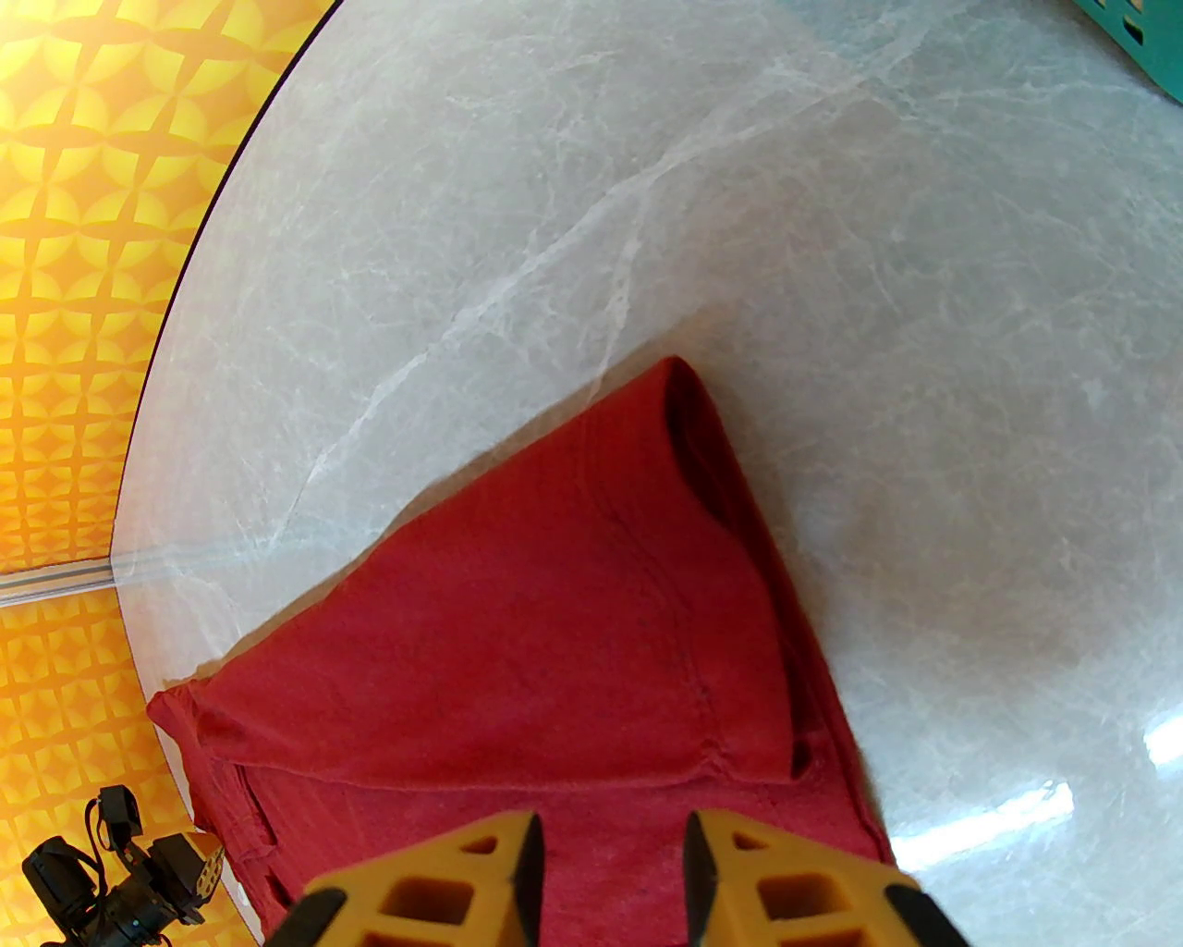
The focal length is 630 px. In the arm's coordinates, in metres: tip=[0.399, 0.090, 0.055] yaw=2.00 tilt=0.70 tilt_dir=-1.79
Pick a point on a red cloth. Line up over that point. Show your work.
Red cloth: at (585, 643)
Going straight down, the gripper lands at: (716, 722)
Gap right in the picture ≈ -0.034 m
Gap up in the picture ≈ 0.011 m
Picture right, in the arm's axes = (cos(yaw), sin(yaw)) = (cos(2.00), sin(2.00)) = (-0.416, 0.909)
Picture up, in the arm's axes = (-sin(yaw), cos(yaw)) = (-0.909, -0.416)
Move = gap right × picture right + gap up × picture up = -0.034 × (-0.416, 0.909) + 0.011 × (-0.909, -0.416) = (0.004, -0.035) m
Goal = tip + move = (0.399, 0.090) + (0.004, -0.035) = (0.403, 0.055) m
Distance to move = √(0.004² + (-0.035)²) = 0.035 m
Already lined up (within 0.02 m)? 0.035 ≥ 0.02, so no
